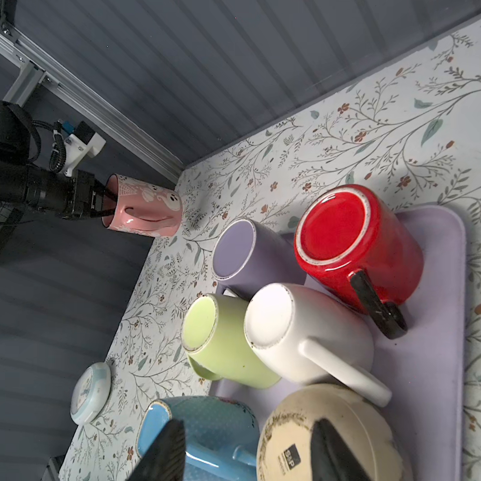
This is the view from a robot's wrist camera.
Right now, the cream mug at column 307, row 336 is 136 mm from the gripper tips.
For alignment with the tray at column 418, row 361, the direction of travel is right.
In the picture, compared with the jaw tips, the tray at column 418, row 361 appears higher.
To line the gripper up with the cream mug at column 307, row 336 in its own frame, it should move 45 mm right and 59 mm down.
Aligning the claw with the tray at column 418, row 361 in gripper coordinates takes 139 mm right and 89 mm down.
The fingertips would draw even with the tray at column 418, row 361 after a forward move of 121 mm.
